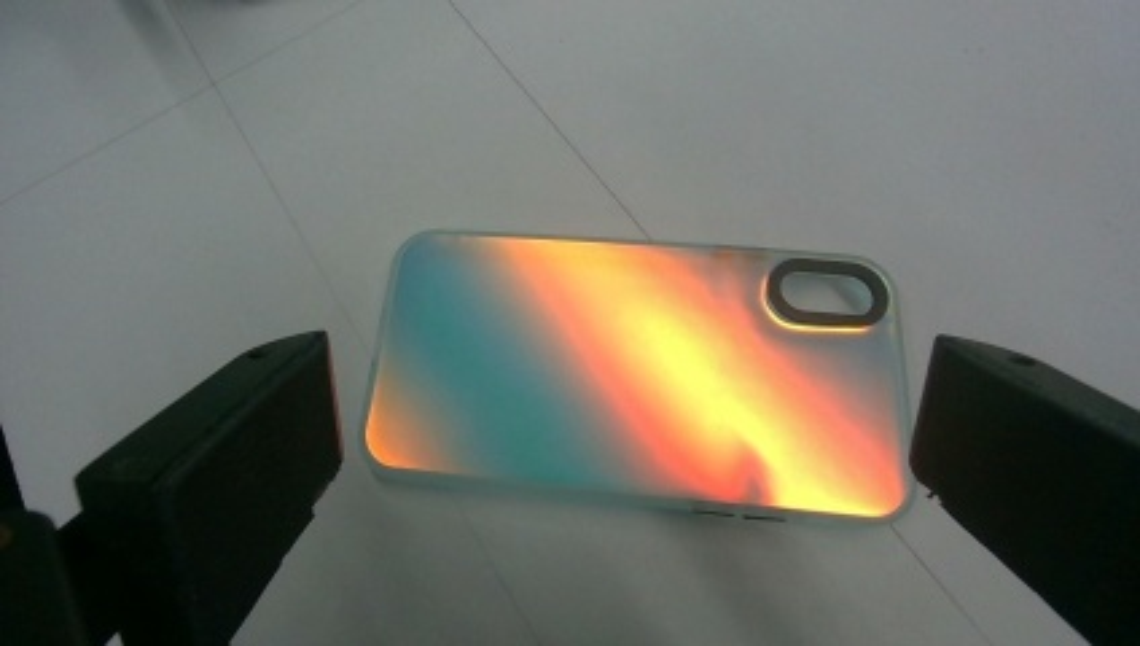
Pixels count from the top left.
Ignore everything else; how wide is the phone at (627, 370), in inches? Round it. 3
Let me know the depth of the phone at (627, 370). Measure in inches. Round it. 6
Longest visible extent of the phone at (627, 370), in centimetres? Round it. 15
